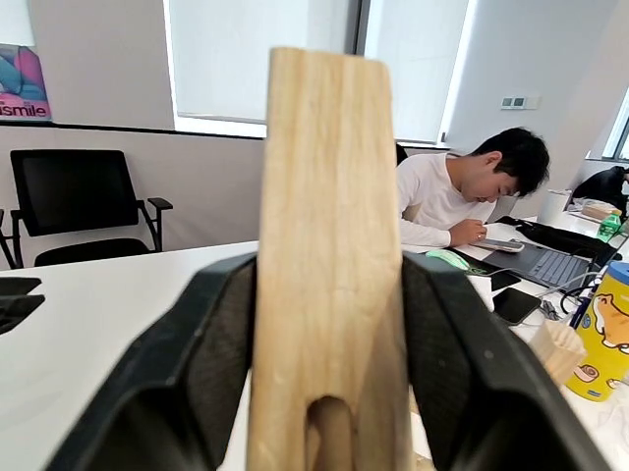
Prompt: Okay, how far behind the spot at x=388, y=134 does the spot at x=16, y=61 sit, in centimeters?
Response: approx. 103.6cm

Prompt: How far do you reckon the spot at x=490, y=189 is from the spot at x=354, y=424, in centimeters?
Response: approx. 109.3cm

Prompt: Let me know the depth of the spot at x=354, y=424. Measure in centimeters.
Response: approx. 7.3cm

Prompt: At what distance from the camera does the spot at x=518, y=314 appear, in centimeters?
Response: approx. 65.7cm

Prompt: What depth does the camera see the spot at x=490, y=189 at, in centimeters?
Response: approx. 98.3cm

